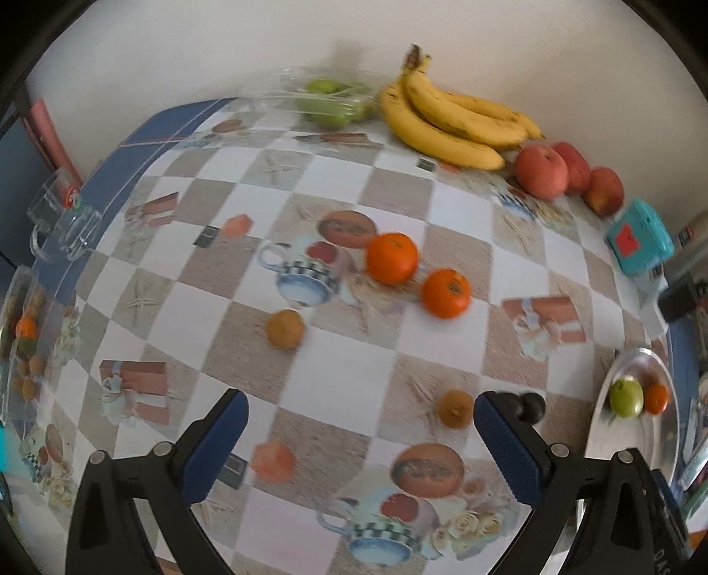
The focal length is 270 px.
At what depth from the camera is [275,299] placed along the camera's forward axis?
0.664 ft

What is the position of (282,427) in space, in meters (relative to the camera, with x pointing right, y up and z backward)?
(-0.051, -0.077, -0.166)

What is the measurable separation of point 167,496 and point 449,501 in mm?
175

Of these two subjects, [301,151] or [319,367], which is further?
[301,151]

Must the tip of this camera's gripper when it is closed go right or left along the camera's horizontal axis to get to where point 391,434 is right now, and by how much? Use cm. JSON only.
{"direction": "right", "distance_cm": 2.2}

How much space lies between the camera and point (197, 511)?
5.23 inches

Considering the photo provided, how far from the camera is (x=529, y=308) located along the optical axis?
206 mm

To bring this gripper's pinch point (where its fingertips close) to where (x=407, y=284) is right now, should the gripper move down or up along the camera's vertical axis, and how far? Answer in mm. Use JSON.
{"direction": "up", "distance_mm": 56}

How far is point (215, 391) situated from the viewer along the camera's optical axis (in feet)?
0.562

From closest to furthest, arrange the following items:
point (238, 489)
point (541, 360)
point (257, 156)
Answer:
point (238, 489), point (541, 360), point (257, 156)

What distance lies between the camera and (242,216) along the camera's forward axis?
23.4 cm

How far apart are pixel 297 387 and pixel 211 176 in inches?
10.09

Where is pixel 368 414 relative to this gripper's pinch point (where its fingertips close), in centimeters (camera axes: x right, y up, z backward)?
(0.7, -3.4, -4.1)

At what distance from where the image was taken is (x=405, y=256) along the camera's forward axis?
18.6 cm

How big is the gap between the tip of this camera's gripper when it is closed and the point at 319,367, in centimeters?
5.9

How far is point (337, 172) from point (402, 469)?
0.273 meters

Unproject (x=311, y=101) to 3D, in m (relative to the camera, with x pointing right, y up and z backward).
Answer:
(-0.058, 0.260, -0.258)

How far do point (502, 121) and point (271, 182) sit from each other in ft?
0.901

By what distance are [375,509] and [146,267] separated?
0.291 m

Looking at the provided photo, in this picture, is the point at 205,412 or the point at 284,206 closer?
the point at 205,412

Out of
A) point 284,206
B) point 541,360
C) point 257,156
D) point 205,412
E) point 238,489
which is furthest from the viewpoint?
point 257,156

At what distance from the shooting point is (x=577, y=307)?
0.209m

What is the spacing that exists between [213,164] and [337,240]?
0.201m

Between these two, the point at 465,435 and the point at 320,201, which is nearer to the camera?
the point at 465,435

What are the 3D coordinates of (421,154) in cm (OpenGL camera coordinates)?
(7.6, 18.7, -28.0)

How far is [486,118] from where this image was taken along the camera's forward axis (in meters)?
0.229

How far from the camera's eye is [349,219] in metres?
0.234
